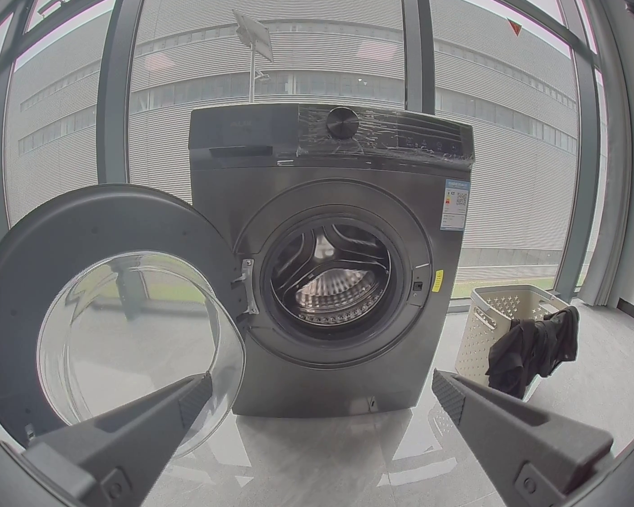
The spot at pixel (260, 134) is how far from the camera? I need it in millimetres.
389
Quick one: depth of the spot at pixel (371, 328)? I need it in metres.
0.539
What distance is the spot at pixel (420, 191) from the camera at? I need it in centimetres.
43.9
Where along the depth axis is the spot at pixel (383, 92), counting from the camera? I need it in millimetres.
945
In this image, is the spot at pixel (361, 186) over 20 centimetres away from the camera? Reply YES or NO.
YES.
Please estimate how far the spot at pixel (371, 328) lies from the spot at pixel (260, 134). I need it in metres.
0.481
